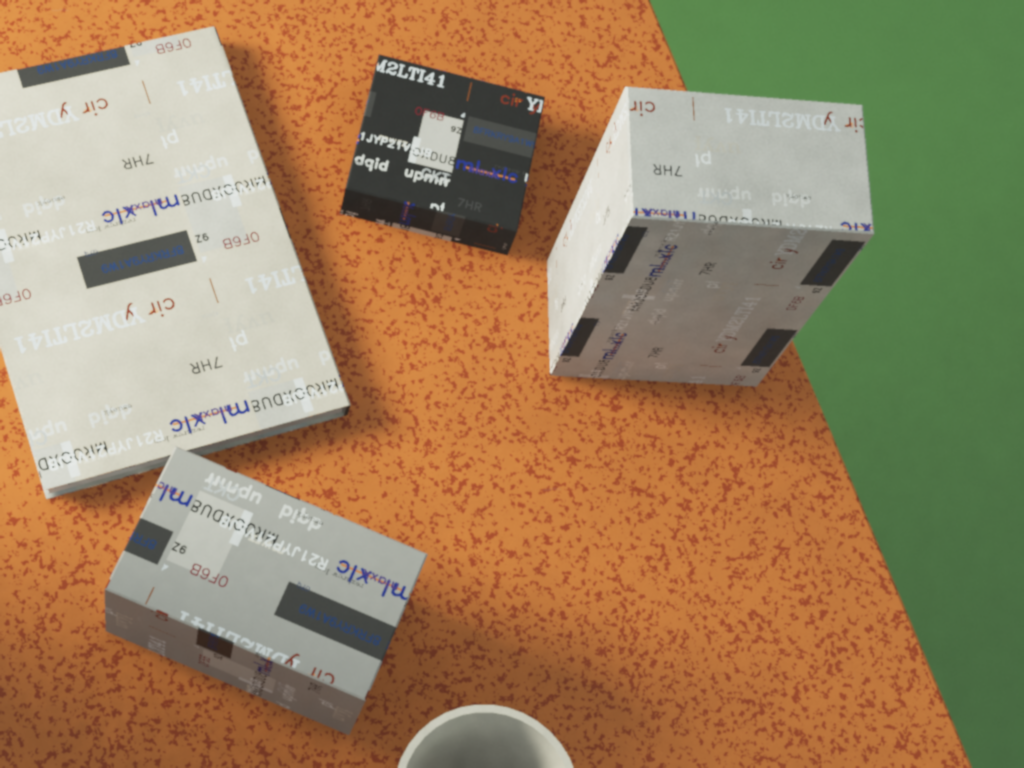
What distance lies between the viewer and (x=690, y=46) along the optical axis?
2018 millimetres

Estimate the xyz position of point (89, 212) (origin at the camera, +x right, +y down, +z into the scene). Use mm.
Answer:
(-198, -80, 951)

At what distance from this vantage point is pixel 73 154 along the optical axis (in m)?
0.96

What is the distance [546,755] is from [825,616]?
20.5 cm

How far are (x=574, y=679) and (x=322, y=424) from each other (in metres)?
0.17

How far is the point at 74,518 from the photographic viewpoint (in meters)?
0.91

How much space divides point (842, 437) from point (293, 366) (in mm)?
1032

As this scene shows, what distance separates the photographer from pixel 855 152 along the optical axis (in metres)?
0.85

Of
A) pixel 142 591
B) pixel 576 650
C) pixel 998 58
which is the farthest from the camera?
pixel 998 58

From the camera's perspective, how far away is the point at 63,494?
0.91 meters

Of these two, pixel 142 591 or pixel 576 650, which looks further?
pixel 576 650

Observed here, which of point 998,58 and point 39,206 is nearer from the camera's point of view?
point 39,206

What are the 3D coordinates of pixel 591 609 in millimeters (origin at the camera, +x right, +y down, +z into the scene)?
(37, 104, 936)

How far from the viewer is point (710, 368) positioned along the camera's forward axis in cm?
97.0

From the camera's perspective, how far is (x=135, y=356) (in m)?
0.93

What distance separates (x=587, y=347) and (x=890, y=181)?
1124 millimetres

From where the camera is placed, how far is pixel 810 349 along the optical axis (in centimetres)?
191.5
